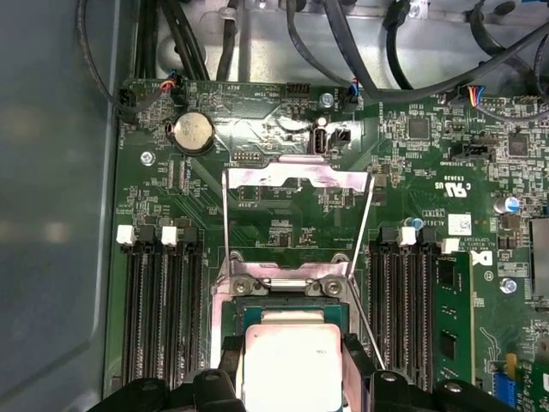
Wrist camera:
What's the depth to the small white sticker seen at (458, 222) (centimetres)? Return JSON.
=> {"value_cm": 18.5}
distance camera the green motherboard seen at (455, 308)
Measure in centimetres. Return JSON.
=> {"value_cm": 15.8}
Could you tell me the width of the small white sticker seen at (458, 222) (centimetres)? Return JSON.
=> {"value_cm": 1.3}
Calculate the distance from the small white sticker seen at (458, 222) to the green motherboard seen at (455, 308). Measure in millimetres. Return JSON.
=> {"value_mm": 50}
